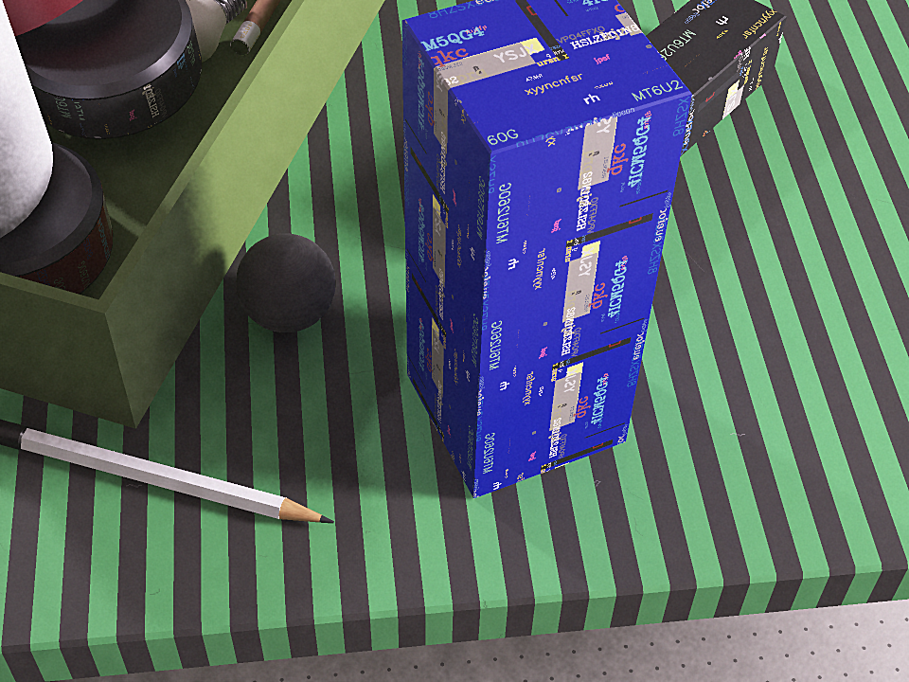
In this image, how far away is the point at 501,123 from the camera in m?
0.442

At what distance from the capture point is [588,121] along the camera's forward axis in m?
0.444

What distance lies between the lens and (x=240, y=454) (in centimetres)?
59.6

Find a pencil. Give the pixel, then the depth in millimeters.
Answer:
(155, 474), 578 millimeters

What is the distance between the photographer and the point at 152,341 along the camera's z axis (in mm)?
596

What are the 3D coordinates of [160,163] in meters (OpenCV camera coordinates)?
(-0.141, -0.085, 0.697)

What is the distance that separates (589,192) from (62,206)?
0.880 feet

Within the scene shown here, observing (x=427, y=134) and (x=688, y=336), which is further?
(x=688, y=336)

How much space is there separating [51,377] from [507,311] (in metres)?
0.208

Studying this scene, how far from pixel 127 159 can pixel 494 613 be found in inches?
11.53

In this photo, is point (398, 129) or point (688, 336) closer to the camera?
point (688, 336)

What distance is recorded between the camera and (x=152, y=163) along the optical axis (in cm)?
69.7

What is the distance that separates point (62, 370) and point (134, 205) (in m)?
0.120

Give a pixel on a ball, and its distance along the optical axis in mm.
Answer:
(285, 282), 605 mm

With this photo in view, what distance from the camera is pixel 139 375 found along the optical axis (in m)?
0.592

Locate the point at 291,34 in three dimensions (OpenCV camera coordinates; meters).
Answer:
(-0.074, -0.139, 0.657)

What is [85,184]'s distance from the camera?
0.638 meters

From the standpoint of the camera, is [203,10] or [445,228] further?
[203,10]

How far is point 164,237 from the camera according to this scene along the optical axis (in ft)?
1.901
